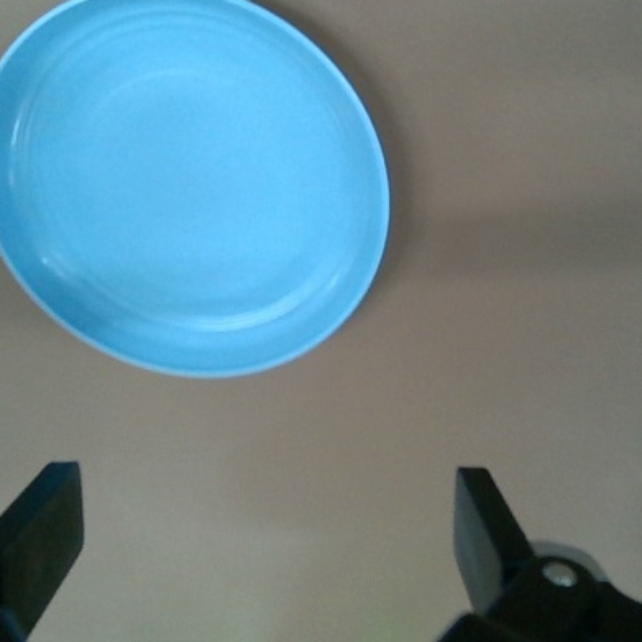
Set the gripper width for the blue plate: how wide is it, in cm? Leave out the unit. 19.8
